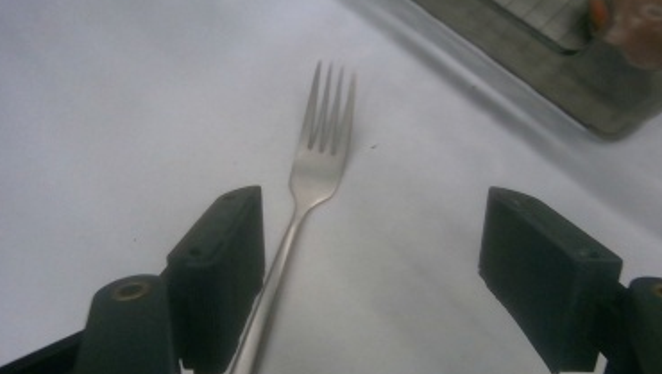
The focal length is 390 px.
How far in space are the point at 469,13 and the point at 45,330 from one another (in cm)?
24.0

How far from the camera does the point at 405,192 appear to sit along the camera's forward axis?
174 mm

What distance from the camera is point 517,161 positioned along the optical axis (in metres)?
0.170

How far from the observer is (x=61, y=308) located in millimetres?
182

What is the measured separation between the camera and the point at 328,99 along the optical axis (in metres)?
0.192

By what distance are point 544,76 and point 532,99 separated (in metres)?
0.015

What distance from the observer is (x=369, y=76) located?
0.193 meters

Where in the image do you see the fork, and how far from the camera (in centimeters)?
(305, 206), 17.6 centimeters

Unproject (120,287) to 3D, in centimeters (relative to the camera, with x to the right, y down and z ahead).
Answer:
(-3.6, 1.7, 6.8)

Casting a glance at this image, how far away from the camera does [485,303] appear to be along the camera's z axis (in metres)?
0.156

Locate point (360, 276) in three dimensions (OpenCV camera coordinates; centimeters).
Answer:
(1.3, 3.8, 16.6)

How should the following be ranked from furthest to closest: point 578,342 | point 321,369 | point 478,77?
1. point 478,77
2. point 321,369
3. point 578,342

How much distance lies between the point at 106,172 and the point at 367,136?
0.438 ft

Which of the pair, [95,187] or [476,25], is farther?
[95,187]

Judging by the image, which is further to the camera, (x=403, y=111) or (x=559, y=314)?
(x=403, y=111)

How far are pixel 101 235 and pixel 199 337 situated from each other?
0.148 m

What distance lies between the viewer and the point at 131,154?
0.200 meters

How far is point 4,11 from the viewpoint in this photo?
0.792 feet
